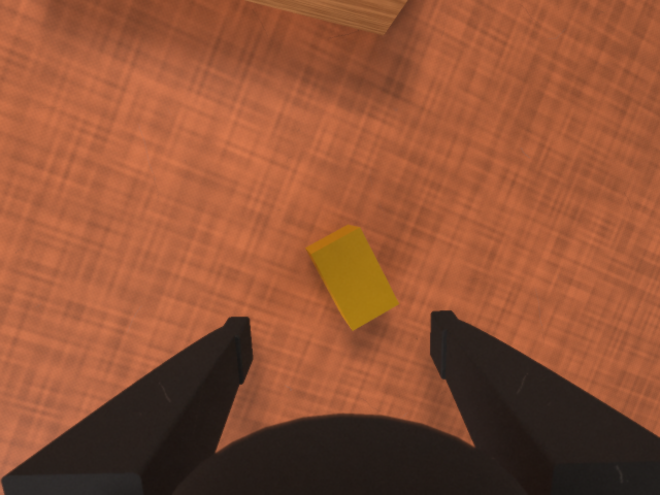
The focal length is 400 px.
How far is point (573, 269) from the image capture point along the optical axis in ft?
0.620

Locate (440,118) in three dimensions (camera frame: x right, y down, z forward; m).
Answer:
(0.048, -0.056, 0.171)

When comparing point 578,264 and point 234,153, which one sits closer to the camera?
point 234,153

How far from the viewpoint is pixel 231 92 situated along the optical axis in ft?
0.514

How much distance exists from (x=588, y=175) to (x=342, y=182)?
116 mm

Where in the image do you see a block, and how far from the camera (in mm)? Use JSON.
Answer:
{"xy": [352, 275], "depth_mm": 149}

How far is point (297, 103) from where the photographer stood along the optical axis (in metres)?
0.161

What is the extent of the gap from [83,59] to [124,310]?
96 millimetres

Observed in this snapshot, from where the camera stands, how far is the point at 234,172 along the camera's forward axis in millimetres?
160

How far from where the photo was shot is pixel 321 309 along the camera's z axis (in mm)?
171

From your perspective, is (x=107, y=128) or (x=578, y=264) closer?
(x=107, y=128)

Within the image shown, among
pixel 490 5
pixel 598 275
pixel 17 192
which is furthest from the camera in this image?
pixel 598 275

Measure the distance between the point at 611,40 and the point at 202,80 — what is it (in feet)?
0.594

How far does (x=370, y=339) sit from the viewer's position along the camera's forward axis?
0.579 ft

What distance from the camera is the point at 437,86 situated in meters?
0.170

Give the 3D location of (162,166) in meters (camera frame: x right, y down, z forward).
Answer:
(-0.066, -0.032, 0.155)

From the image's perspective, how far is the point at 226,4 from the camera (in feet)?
0.503

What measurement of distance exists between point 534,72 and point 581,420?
152mm
